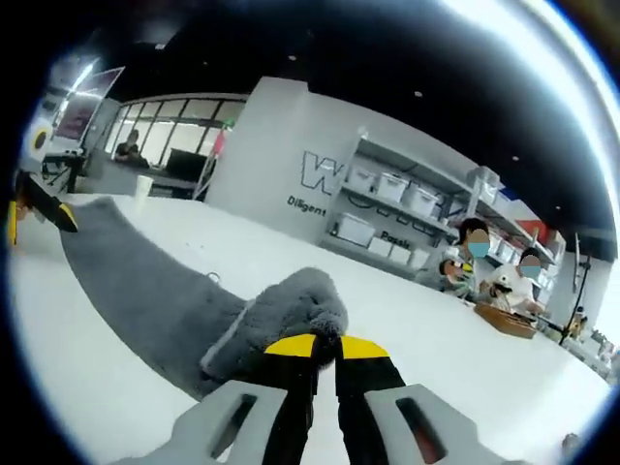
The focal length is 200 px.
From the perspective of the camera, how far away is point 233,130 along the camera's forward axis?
2.37m

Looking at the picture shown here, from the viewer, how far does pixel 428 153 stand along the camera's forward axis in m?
2.43

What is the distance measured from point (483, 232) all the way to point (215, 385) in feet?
5.04

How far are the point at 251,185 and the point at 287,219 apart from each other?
66.8cm

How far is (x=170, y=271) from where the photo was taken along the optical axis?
235mm

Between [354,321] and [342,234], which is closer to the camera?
[354,321]

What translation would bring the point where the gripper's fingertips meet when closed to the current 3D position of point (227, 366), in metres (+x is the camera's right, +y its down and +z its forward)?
(-0.086, 0.044, 0.000)

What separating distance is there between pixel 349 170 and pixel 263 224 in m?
1.31

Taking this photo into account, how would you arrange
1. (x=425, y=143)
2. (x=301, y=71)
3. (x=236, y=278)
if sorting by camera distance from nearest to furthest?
(x=236, y=278)
(x=301, y=71)
(x=425, y=143)

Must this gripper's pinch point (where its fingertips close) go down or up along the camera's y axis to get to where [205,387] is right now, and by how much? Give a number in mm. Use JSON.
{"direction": "down", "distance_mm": 56}

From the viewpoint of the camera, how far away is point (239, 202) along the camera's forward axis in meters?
2.54

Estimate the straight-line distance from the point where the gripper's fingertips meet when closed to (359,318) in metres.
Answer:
0.26

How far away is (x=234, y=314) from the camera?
0.22 metres

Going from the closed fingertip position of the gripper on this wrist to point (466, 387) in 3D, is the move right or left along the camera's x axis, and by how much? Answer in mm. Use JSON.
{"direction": "right", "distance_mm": 209}

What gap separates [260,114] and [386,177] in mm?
1929

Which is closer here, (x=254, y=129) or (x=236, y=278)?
(x=236, y=278)

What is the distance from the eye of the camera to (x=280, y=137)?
2.45m

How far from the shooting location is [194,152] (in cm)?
298.1

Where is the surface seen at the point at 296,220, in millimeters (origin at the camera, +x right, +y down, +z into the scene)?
(-314, -273, 2619)

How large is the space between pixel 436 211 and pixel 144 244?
2996 millimetres

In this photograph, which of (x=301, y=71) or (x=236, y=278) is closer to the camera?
(x=236, y=278)

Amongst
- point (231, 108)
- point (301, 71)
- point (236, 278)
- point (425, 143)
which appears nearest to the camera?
point (236, 278)

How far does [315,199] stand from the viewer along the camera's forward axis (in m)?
2.59

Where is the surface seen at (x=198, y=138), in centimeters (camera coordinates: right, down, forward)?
(-229.2, -192.8, 295.2)

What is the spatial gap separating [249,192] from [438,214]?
2598 millimetres

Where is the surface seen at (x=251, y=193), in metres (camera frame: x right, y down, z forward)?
(-0.921, -0.637, 2.542)

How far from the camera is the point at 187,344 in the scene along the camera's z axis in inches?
5.46
